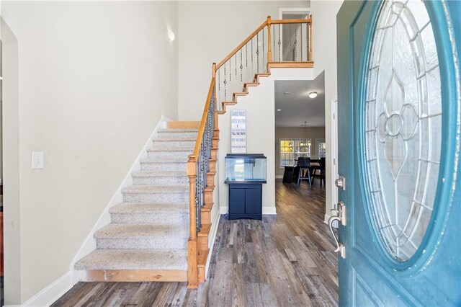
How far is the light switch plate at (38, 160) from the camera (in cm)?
155.5
